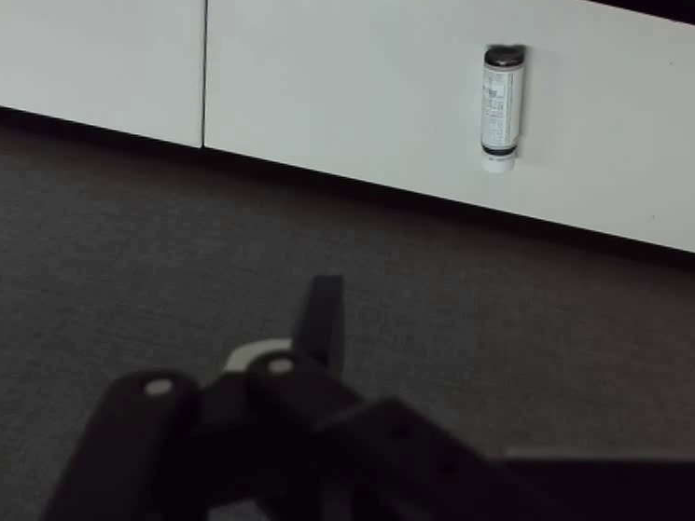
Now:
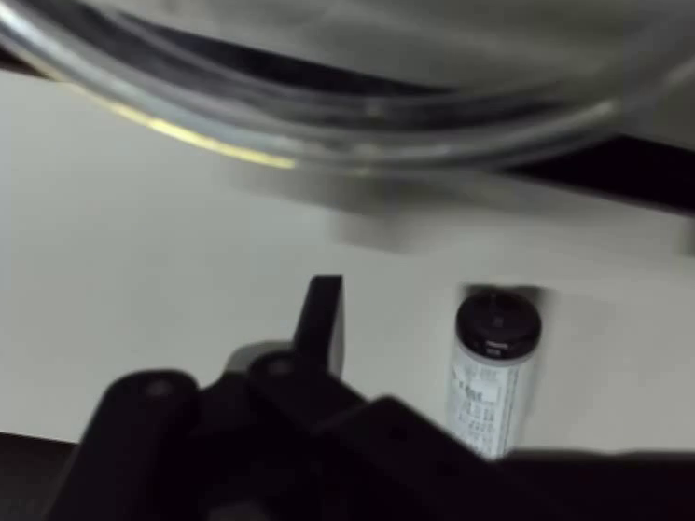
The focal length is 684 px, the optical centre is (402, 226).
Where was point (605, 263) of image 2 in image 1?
[556, 30]
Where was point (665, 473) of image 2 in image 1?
on the gripper
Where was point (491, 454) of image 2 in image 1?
[503, 135]
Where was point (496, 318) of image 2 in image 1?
[504, 55]
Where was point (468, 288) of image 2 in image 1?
[491, 48]
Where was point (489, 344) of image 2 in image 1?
[499, 62]
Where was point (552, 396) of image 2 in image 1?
[537, 121]
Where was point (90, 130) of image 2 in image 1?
out of view
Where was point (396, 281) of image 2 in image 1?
[456, 45]
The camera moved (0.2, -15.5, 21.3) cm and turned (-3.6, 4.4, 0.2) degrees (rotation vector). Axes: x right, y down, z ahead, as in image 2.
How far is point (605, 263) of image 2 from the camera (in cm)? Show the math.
Match in image 1: (556, 30)
Lens distortion: small
Corrected for the turn = (556, 30) rotated by (3.6, -4.4, -0.2) degrees = (503, -15)
Disparity in y = -15 − 263 = -278 px
Pixels from centre = -15 − 226 = -241 px
Depth = (focal length × move down − pixels from centre × move ahead) / disparity = (684 × (-15.5) − (-241) × 21.3) / (-278) = (-10602 − (-5133.3)) / (-278) = -5468.7 / (-278) = 19.7 cm
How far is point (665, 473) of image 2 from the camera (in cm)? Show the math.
Match in image 1: it moves with the camera, so can't triangulate
Depth by eye ≈ 9.4 cm
